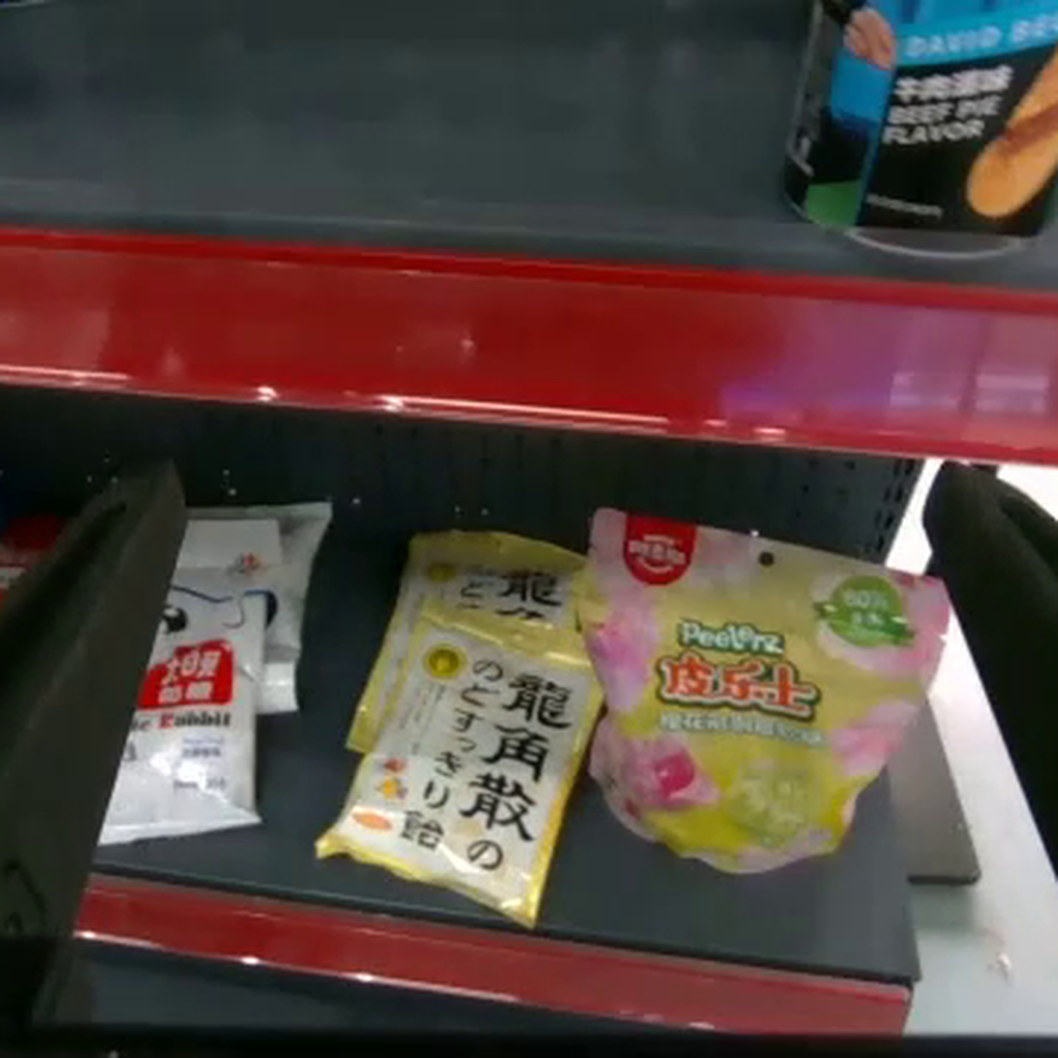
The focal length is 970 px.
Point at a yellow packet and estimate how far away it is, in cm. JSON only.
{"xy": [451, 821], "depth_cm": 56.5}
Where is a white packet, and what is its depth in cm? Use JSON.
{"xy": [298, 515], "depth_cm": 72.7}
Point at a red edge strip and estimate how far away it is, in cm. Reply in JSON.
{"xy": [489, 965], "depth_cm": 55.3}
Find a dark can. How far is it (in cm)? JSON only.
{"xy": [953, 86], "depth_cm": 19.3}
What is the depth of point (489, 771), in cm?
58.5
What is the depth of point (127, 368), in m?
0.242
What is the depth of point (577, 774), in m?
0.605
